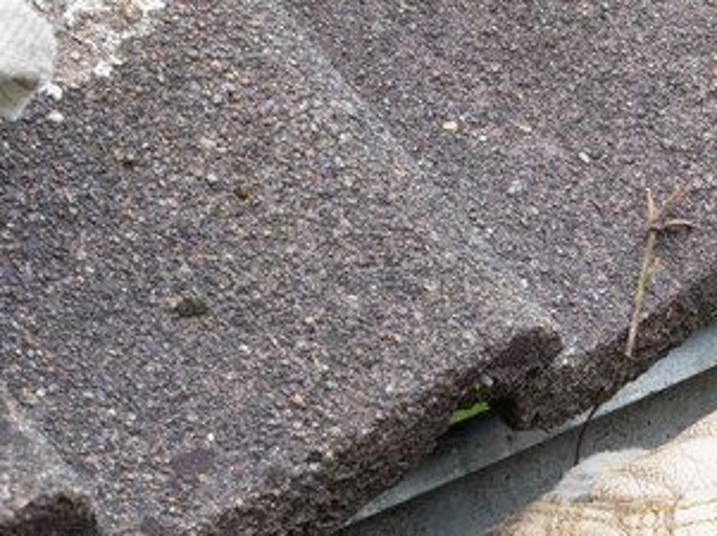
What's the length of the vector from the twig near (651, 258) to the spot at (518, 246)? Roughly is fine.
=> 4 centimeters
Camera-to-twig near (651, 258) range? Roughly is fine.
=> Approximately 95 centimeters.
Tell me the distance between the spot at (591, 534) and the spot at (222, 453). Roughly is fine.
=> Around 14 centimeters, point to point.
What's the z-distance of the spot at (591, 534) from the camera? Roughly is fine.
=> Roughly 94 centimeters from the viewpoint.
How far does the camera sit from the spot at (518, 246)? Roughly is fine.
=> Estimated at 94 centimeters.
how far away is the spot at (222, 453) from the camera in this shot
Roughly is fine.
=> About 85 centimeters from the camera.
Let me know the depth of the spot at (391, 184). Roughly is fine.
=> The spot at (391, 184) sits about 89 centimeters away.
